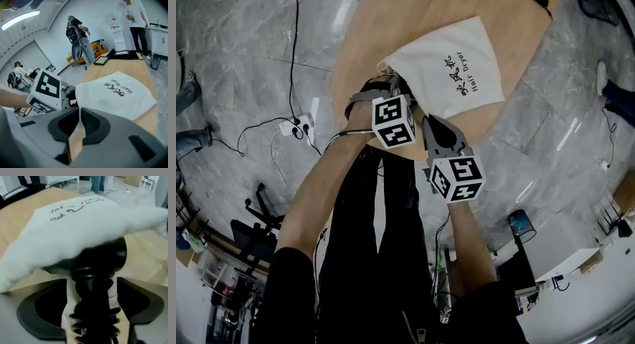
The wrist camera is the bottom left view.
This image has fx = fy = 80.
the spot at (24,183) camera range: 90.9 centimeters.
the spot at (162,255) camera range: 15.9 centimeters.
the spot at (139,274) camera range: 14.5 centimeters.
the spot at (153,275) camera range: 14.2 centimeters.
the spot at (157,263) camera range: 15.3 centimeters.
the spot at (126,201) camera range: 116.0 centimeters.
